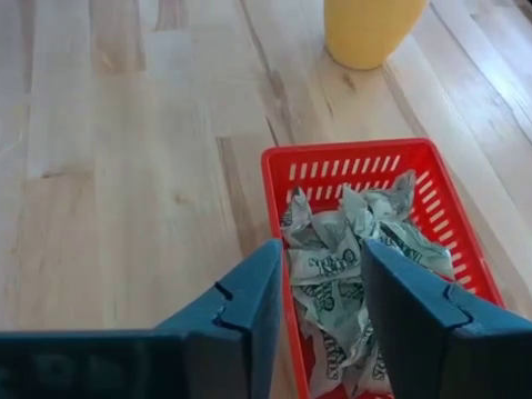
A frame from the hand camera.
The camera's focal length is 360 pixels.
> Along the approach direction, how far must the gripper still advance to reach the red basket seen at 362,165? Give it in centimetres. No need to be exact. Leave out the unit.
13
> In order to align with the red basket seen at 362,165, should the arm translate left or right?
right
